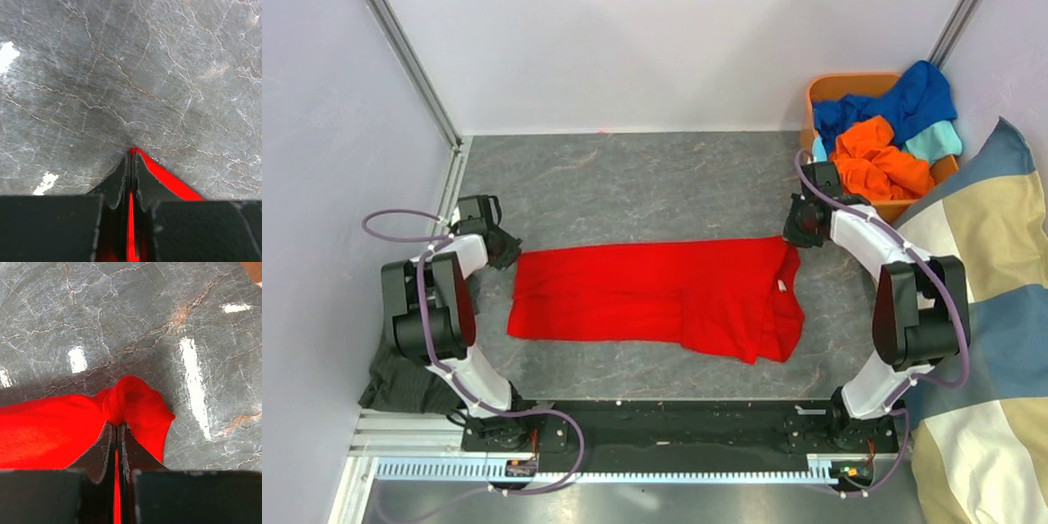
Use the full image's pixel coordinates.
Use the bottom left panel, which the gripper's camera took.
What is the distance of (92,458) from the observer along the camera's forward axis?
0.087 m

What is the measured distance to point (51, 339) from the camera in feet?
0.644

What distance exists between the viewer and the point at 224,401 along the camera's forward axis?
19.7 centimetres

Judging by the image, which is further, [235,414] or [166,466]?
[166,466]

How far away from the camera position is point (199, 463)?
21.9 centimetres

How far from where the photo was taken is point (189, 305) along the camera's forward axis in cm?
17.5

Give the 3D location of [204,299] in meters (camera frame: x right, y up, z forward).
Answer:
(0.054, 0.068, 0.173)

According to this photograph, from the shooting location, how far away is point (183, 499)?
0.105ft

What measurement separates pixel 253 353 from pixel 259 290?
4.4 cm

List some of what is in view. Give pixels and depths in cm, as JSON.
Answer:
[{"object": "red fabric", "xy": [137, 405], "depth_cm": 19.6}]

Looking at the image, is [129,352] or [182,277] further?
[129,352]

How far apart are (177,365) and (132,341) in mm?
40

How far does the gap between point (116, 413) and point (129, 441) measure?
7.0 cm

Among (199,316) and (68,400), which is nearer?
(199,316)

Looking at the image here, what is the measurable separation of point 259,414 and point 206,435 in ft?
0.150

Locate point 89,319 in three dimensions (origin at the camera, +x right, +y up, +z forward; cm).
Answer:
(-3.3, 5.9, 18.7)

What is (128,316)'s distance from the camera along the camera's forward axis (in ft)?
0.600

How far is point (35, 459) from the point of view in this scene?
8.95 inches
